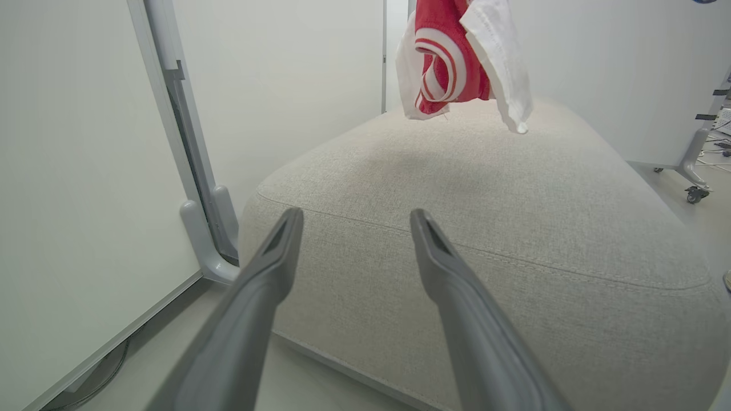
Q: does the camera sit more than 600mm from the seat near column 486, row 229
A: No
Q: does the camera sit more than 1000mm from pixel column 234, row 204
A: No
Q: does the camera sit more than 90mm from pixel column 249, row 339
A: No
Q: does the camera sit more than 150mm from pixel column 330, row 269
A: Yes
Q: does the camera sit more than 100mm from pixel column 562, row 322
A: Yes
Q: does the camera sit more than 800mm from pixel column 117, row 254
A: No
